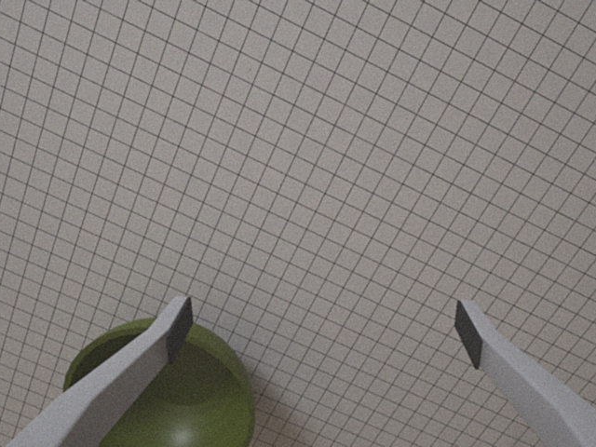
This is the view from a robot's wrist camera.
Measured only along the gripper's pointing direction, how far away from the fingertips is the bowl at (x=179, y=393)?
about 0.066 meters
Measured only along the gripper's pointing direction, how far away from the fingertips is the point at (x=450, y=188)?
about 0.067 meters
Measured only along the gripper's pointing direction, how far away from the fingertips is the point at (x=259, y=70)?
about 0.069 meters
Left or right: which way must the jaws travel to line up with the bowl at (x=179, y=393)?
left
